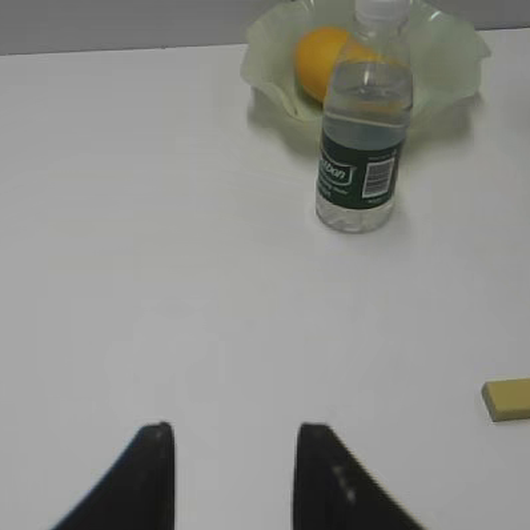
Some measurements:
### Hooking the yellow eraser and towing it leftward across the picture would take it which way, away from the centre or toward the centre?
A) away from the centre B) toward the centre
B

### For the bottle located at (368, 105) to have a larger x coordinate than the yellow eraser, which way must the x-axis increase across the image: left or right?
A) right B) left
B

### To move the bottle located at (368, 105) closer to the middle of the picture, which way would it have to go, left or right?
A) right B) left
B

